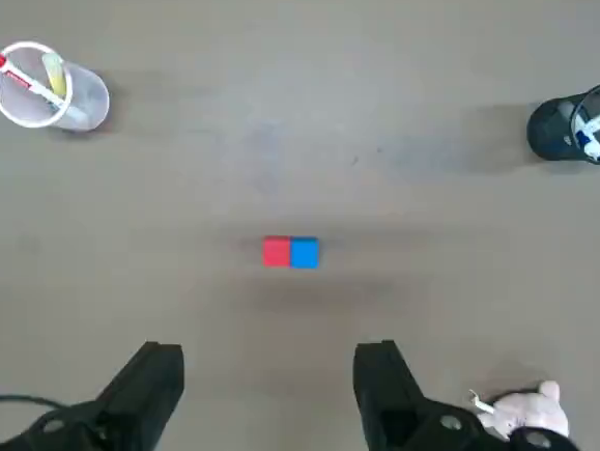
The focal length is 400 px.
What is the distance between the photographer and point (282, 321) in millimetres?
570

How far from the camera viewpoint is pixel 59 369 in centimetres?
58.3

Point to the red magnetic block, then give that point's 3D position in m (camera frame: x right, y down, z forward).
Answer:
(278, 253), at (-0.028, 0.036, 0.522)

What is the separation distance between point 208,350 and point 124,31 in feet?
1.463

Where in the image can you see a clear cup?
[48,95]

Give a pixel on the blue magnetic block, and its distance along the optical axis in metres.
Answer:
[306,253], 0.522 metres

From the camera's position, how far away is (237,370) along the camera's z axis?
582 millimetres

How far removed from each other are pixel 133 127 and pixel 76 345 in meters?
0.327

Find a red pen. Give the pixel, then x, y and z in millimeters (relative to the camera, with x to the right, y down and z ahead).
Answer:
(0, 67), at (-323, -170, 425)

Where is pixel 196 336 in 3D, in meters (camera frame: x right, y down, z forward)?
(-0.149, 0.159, 0.574)

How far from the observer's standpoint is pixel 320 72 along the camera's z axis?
516 millimetres

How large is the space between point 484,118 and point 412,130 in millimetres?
95

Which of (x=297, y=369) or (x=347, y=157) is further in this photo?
(x=297, y=369)

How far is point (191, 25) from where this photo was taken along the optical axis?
50.7cm

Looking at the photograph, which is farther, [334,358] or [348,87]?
[334,358]

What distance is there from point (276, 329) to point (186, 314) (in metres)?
0.130

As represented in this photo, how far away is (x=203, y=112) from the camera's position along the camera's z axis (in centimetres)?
52.5

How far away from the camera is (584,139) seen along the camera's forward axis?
45.3 cm

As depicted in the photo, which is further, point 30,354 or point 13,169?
point 30,354

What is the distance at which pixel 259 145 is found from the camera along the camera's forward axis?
532 millimetres

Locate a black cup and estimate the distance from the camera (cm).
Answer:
(579, 137), 45.7 cm

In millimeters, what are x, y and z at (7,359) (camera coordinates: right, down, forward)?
(-428, 196, 580)
